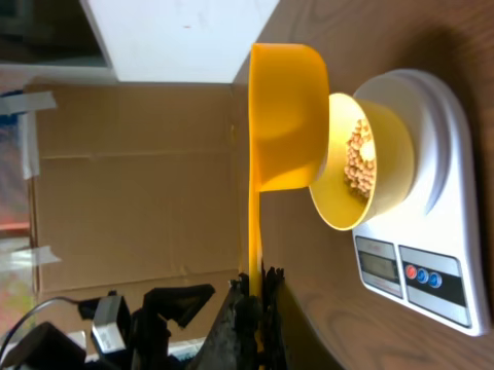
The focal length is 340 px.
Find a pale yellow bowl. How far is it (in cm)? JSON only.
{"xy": [346, 211], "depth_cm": 31.9}
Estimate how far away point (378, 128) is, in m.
0.244
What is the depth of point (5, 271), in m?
0.922
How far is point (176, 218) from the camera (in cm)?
103.5
